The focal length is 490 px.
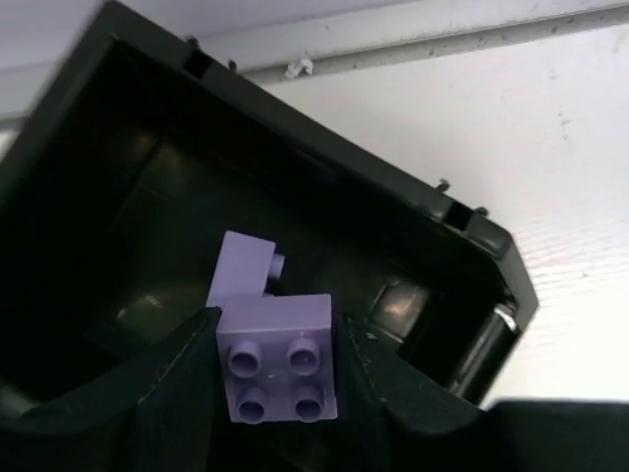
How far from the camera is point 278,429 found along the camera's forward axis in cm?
20.0

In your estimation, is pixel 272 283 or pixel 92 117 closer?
pixel 92 117

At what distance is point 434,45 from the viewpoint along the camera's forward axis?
0.766ft

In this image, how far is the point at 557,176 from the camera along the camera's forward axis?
22.7cm

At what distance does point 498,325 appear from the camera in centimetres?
17.5

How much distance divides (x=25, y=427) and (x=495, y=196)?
20.6cm

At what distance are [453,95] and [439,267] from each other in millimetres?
91

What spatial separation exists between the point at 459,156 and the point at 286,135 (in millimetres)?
110

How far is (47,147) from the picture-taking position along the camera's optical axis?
0.14 meters

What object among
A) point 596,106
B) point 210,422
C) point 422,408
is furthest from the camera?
point 596,106

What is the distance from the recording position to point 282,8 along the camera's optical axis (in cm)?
22.5

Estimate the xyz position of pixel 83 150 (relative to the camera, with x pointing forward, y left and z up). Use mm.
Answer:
(158, 75, 28)

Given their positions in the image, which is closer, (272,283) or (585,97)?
(272,283)

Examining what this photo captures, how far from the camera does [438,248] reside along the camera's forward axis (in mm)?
163

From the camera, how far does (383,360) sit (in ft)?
0.33

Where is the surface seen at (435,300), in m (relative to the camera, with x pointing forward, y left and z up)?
(0.212, -0.052, -0.028)

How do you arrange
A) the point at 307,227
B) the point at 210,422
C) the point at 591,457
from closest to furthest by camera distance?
the point at 591,457 < the point at 210,422 < the point at 307,227

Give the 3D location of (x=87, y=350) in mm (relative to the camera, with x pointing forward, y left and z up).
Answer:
(196, 94, -47)

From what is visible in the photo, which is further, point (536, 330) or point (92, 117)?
point (536, 330)

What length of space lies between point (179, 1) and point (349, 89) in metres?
0.09

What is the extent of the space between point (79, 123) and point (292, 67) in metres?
0.11

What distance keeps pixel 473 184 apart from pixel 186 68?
13.8 cm

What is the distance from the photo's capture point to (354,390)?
10.5cm
